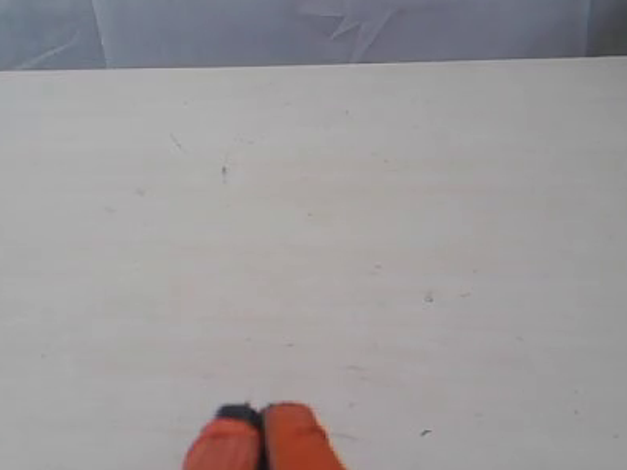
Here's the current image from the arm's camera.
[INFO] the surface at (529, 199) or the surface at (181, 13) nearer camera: The surface at (529, 199)
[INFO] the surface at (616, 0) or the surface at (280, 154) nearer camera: The surface at (280, 154)
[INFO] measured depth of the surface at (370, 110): 596mm
